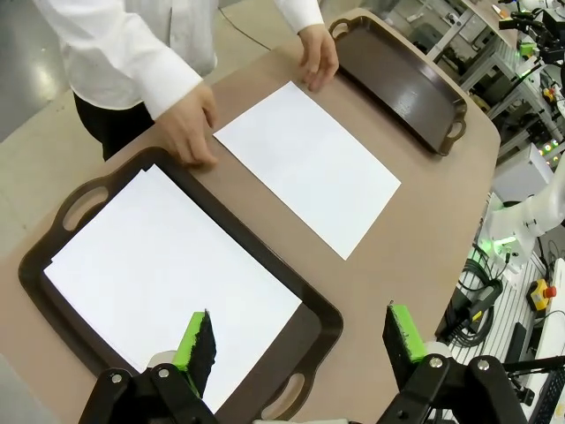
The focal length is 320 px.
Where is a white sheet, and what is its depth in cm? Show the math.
Pixel: (289, 141)
Endpoints: (252, 107), (373, 221)
Apparent span = sqrt((373 - 252)^2 + (221 - 107)^2) = 166 px
Actual span ≈ 29.6 cm
Distance from the camera = focal length * actual span / apparent span = 320 * 29.6 / 166 = 57.1 cm
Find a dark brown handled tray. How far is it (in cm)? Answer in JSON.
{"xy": [381, 65], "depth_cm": 70.8}
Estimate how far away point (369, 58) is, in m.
0.70
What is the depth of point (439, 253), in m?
0.58
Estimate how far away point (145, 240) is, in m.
0.41
